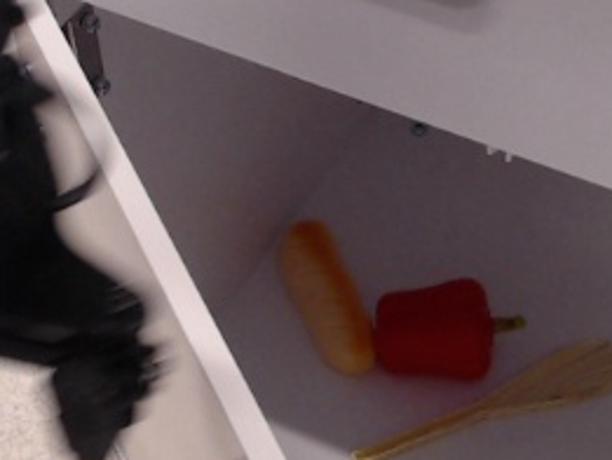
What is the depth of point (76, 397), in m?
0.36
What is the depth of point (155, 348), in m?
0.36
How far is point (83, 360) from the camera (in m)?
0.35
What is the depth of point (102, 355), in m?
0.35
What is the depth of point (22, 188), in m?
0.35
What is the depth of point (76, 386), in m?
0.35
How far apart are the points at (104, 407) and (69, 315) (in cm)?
3.0
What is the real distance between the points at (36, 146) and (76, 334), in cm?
4.8
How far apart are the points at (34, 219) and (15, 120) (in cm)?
3.0
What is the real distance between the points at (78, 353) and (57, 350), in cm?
1.2
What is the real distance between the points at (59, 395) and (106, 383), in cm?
1.3
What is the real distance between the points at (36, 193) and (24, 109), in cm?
2.4
